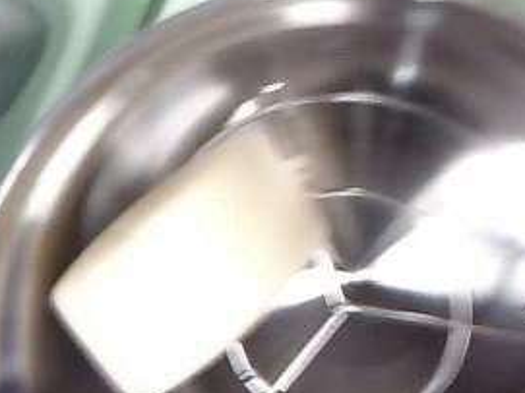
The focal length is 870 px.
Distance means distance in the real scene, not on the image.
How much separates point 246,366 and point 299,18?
0.320 feet

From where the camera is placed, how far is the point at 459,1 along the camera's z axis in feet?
0.494

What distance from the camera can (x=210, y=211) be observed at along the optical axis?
18.5 cm

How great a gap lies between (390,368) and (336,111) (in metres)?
0.069

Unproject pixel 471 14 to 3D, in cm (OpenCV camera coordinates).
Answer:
(3.7, -3.2, 15.4)

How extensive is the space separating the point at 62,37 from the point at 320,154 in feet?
0.237

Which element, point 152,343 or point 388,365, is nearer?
point 152,343

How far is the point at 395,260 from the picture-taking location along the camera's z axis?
0.214 metres

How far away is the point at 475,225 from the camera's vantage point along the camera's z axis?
20.3 centimetres

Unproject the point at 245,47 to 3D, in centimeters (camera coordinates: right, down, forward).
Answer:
(-0.4, -3.0, 17.6)

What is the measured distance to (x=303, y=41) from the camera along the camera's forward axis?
17.7 centimetres

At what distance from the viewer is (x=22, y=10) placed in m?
0.209

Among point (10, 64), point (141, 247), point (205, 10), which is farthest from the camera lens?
point (10, 64)

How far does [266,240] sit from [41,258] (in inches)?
1.86

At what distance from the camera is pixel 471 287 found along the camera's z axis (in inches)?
8.31

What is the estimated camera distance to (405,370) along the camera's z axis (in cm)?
22.2

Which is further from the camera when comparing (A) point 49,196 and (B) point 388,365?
(B) point 388,365
